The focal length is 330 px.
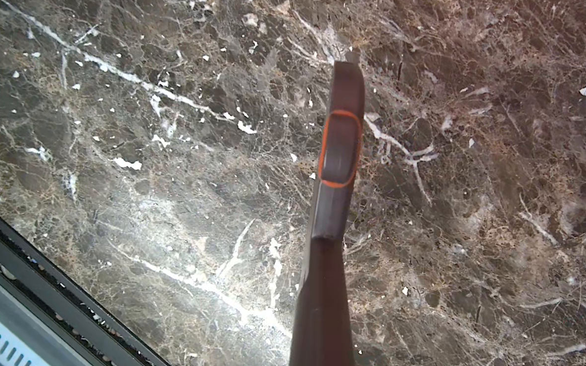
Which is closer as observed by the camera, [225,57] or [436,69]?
[436,69]

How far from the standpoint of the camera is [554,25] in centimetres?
32.9

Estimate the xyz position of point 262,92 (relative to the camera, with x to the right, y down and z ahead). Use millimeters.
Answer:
(-30, -85, 369)

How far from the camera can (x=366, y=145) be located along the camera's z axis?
1.144 ft

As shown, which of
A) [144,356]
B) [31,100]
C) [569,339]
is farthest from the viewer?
[31,100]

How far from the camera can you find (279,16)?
371 millimetres

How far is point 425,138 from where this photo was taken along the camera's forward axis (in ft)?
1.116

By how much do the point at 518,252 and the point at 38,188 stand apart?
20.63 inches

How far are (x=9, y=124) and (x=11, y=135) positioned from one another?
1.1 cm

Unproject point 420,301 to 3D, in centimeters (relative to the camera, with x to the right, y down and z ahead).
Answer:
(13.5, 11.8, 32.9)

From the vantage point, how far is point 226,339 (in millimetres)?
358

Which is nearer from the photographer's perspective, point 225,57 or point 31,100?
point 225,57

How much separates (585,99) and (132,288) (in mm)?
508

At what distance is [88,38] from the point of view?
1.313ft

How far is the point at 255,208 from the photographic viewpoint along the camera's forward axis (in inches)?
14.26

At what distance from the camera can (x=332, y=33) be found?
36.1 centimetres

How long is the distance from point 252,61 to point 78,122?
20.1cm

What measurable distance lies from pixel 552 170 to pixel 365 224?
0.195m

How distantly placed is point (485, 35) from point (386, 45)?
9.8 cm

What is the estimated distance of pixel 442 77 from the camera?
1.121 feet

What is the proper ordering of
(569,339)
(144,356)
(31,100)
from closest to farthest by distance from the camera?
1. (569,339)
2. (144,356)
3. (31,100)

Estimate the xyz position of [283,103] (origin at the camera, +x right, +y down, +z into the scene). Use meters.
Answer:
(-0.008, -0.075, 0.365)
